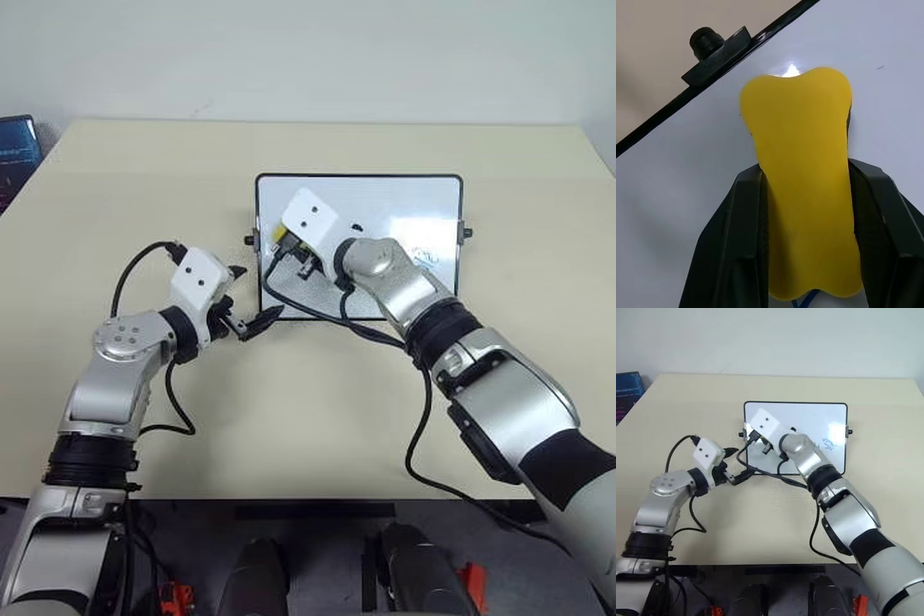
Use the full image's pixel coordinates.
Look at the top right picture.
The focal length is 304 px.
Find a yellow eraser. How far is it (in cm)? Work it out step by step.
Location: (804, 193)
Endpoints: (794, 76), (808, 293)
Size in the image = √((808 − 794)² + (293 − 76)²) = 217 px
True size ≈ 6.8 cm
Depth = focal length × true size ÷ size in the image = 304 × 6.8 ÷ 217 = 9.5 cm
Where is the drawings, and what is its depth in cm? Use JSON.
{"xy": [804, 303], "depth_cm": 9.4}
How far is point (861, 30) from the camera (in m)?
0.12
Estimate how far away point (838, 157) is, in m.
0.09
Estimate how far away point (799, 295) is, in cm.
9.0
